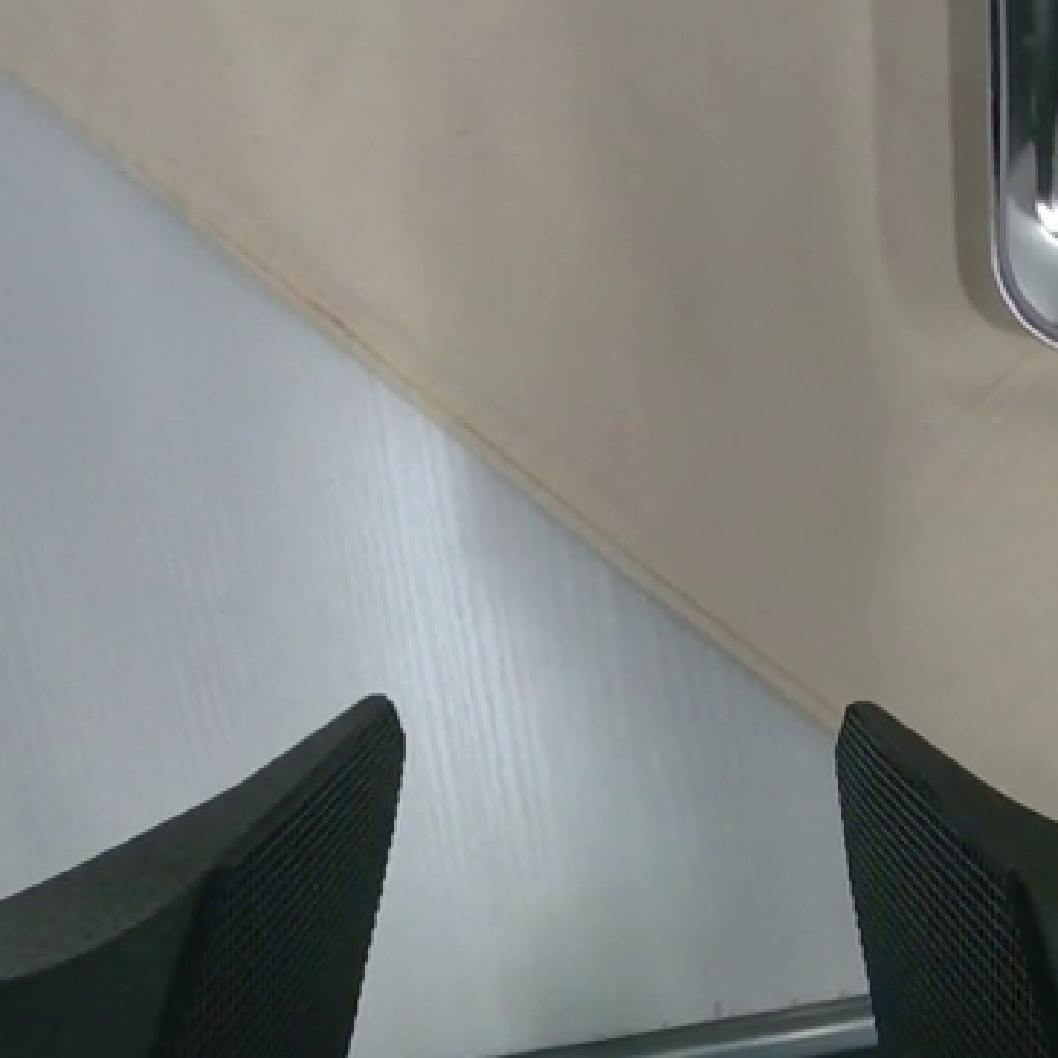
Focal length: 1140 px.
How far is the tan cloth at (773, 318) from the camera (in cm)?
33.5
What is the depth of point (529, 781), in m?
0.353
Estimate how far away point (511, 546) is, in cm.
34.1
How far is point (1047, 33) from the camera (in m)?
0.328
